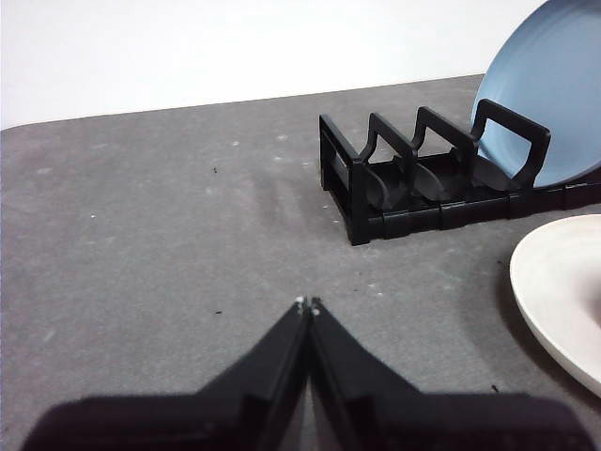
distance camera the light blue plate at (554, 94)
41.1cm
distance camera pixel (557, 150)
38.9cm
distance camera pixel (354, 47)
73.6cm
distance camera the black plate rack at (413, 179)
35.4cm
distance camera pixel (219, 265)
34.5cm
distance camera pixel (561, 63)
41.2cm
